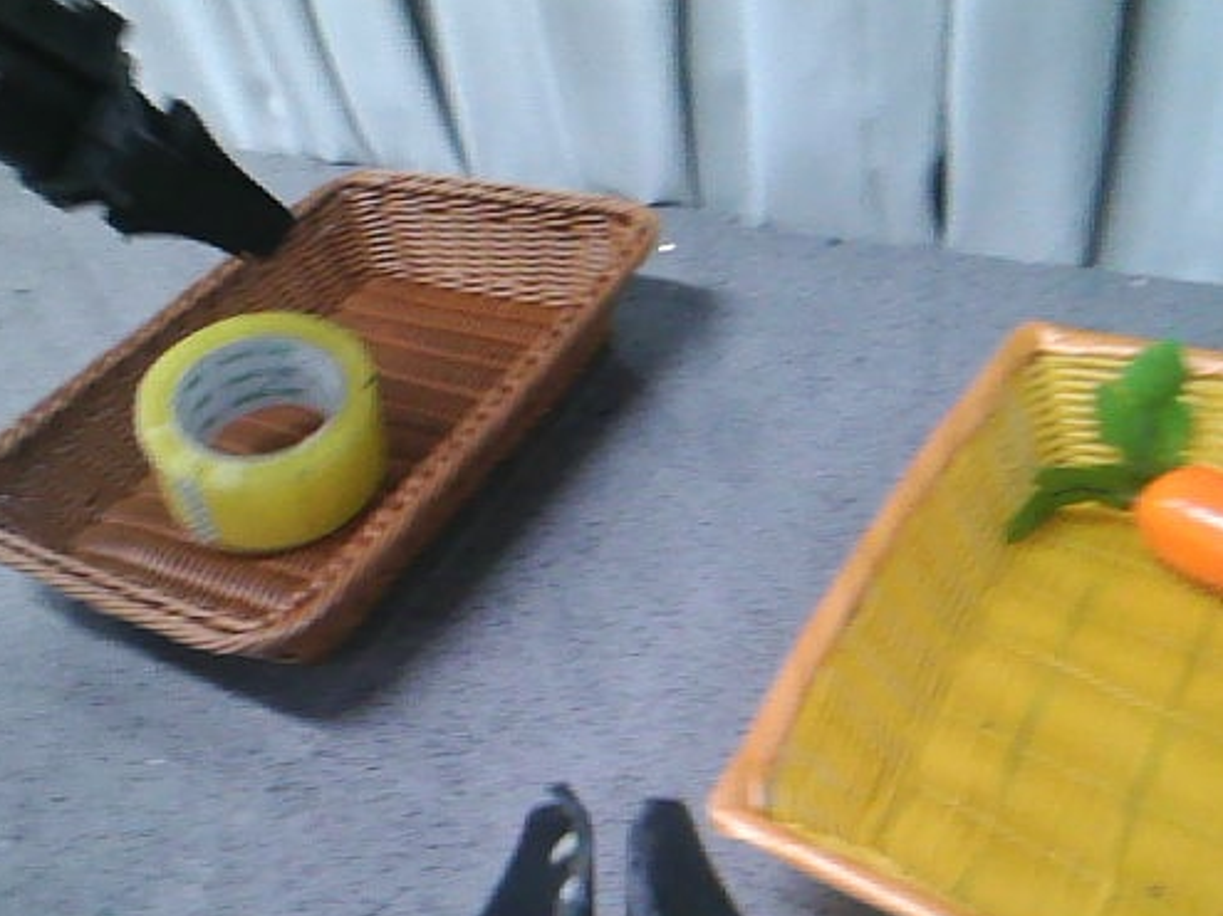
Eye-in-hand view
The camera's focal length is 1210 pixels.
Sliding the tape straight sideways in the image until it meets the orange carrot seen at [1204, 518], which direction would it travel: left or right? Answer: Right
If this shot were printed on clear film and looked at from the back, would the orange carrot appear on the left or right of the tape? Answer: Left
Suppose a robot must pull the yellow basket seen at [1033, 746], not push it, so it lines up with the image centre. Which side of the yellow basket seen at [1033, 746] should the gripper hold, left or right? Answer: Left
